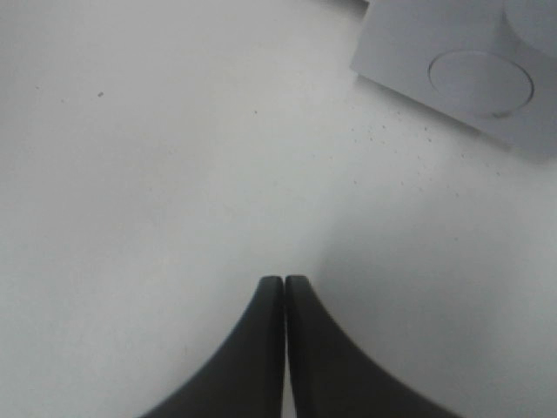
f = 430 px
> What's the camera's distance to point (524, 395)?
That's 174 mm.
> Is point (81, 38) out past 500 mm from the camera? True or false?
false
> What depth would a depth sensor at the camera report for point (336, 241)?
Estimated at 182 mm.
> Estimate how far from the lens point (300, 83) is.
Roughly 199 mm from the viewpoint.
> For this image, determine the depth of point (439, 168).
It's 192 mm away.
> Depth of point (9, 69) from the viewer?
About 191 mm from the camera.
